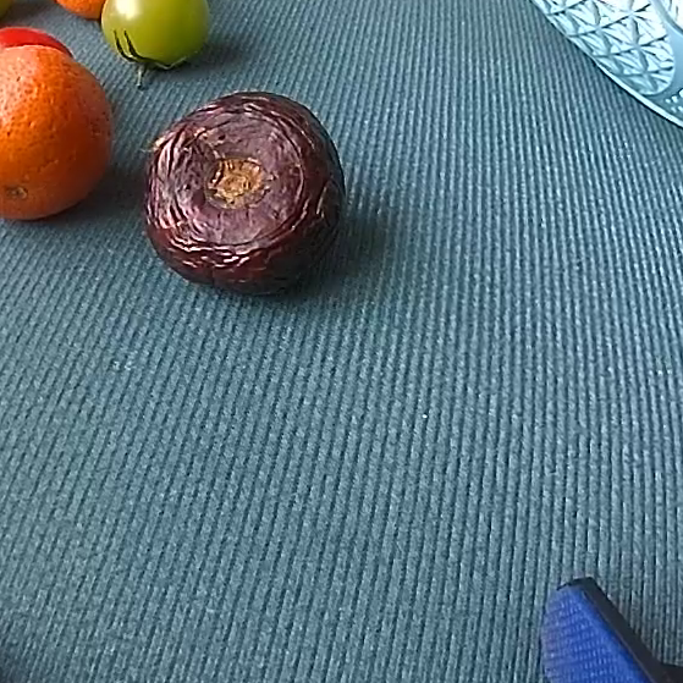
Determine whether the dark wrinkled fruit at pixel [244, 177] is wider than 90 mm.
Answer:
No
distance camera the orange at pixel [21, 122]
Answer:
14 cm
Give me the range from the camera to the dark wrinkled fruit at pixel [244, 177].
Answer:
14 cm
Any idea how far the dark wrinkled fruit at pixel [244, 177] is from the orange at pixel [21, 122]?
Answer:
5 cm
